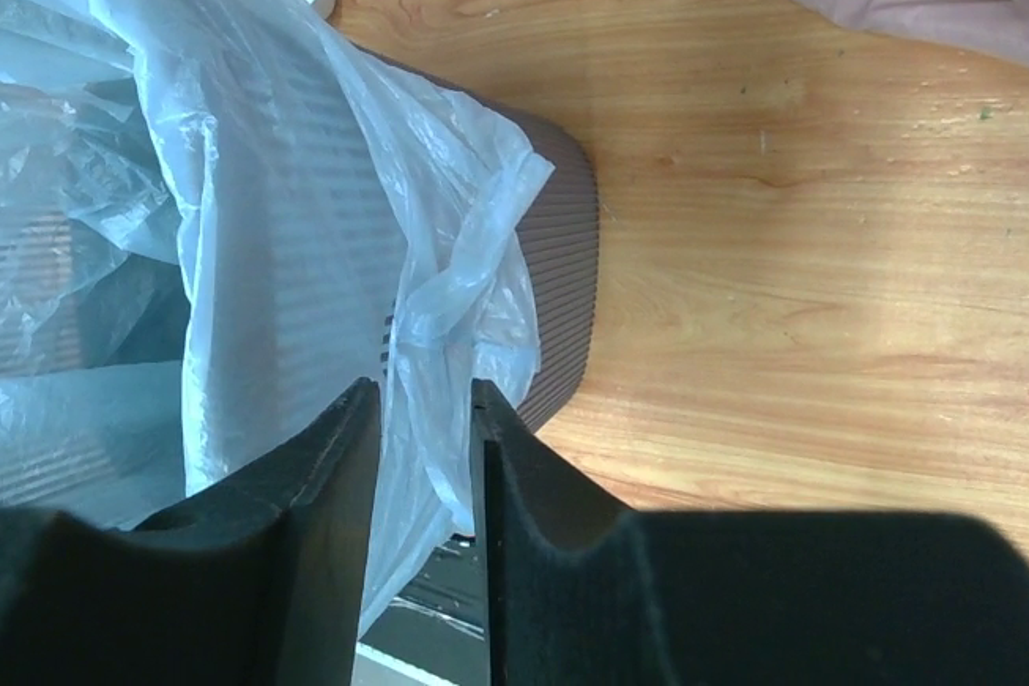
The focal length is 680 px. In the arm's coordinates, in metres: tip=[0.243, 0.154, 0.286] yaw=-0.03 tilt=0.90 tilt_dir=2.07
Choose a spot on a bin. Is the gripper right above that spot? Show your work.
Bin: pixel (564, 292)
Going straight down, the gripper lands at: (526, 354)
Error right in the picture ≈ -0.056 m (measured parallel to the ground, though from here the point appears right of the landing spot)
Error up in the picture ≈ 0.000 m
Picture right, in the arm's axes = (cos(yaw), sin(yaw)) = (cos(-0.03), sin(-0.03)) = (1.000, -0.030)
Picture up, in the arm's axes = (-sin(yaw), cos(yaw)) = (0.030, 1.000)
Move = error right * picture right + error up * picture up = -0.056 * (1.000, -0.030) + 0.000 * (0.030, 1.000) = (-0.056, 0.002) m
New position = tip + move = (0.243, 0.154) + (-0.056, 0.002) = (0.187, 0.156) m
Length of the move = sqrt((-0.056)^2 + 0.002^2) = 0.056 m
Lined up (within 0.02 m)? 0.056 >= 0.02, so no
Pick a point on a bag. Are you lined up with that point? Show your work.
Bag: pixel (457, 292)
Going straight down, the gripper lands at: (526, 354)
Error right in the picture ≈ -0.013 m
Error up in the picture ≈ 0.018 m
Picture right, in the arm's axes = (cos(yaw), sin(yaw)) = (cos(-0.03), sin(-0.03)) = (1.000, -0.030)
Picture up, in the arm's axes = (-sin(yaw), cos(yaw)) = (0.030, 1.000)
Move = error right * picture right + error up * picture up = -0.013 * (1.000, -0.030) + 0.018 * (0.030, 1.000) = (-0.012, 0.018) m
New position = tip + move = (0.243, 0.154) + (-0.012, 0.018) = (0.231, 0.172) m
Length of the move = sqrt((-0.012)^2 + 0.018^2) = 0.022 m
Lined up (within 0.02 m)? 0.022 >= 0.02, so no
